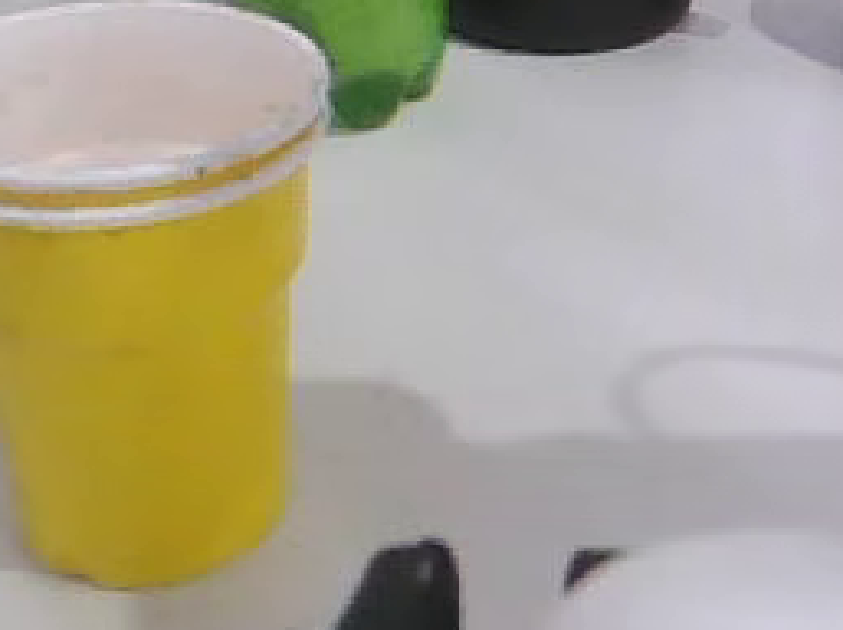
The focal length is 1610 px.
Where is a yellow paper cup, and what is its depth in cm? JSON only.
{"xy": [116, 290], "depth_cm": 24.1}
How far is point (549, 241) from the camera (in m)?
0.384
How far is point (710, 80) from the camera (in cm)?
46.8
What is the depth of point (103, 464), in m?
0.262
